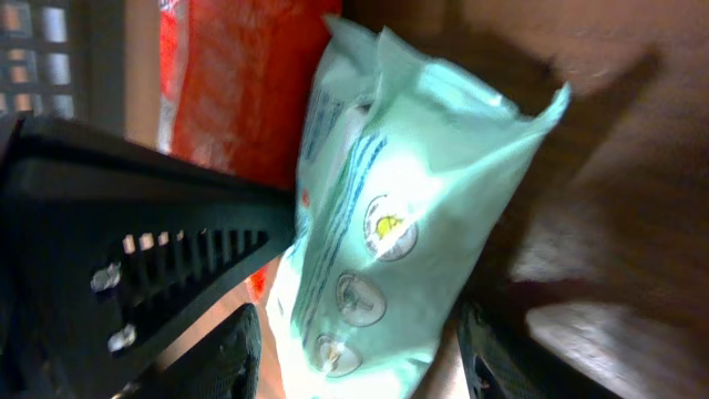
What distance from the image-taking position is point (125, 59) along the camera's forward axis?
0.343 m

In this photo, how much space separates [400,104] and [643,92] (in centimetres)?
4.4

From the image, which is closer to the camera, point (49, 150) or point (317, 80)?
point (49, 150)

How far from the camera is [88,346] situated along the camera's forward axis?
0.255 feet

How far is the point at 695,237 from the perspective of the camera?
2.41 inches

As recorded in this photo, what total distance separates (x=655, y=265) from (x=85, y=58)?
0.417m

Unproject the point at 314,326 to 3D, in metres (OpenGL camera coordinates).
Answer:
(-0.010, -0.034, -0.094)

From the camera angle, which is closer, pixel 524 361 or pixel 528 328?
pixel 524 361

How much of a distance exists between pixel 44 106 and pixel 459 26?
1.244 feet

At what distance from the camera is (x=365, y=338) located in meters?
0.088

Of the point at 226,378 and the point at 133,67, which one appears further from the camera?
the point at 133,67

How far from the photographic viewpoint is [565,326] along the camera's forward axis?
0.256 feet

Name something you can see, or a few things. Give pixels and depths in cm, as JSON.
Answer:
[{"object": "pale green tissue pack", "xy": [399, 222], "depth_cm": 7.5}]

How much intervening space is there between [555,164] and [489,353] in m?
0.042

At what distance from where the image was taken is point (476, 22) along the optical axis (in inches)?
3.35

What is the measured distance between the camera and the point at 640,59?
0.064 metres

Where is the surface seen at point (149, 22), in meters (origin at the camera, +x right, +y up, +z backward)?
(-0.156, 0.135, -0.275)

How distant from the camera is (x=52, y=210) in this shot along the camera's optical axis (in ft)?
0.211
